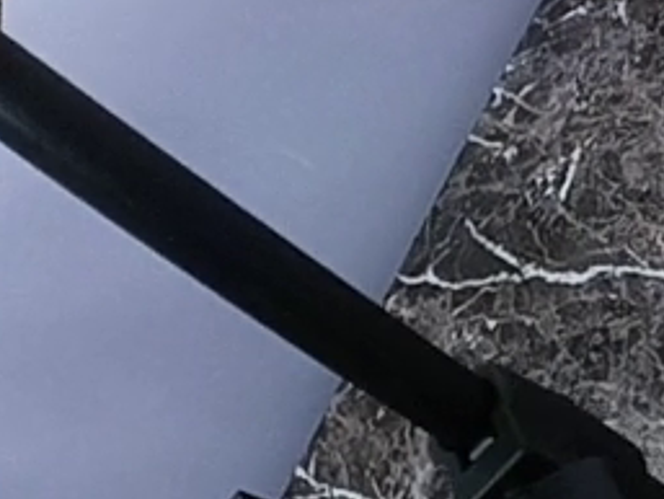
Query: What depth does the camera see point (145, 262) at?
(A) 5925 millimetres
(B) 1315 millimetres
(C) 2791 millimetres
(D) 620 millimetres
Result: D
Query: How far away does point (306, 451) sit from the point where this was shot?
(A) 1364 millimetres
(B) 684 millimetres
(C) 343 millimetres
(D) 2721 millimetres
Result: B
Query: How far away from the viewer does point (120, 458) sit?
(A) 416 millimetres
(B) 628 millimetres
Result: B
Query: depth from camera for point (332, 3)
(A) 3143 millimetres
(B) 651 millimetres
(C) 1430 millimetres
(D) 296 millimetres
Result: B
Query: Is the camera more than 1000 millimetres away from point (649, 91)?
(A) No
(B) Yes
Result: A
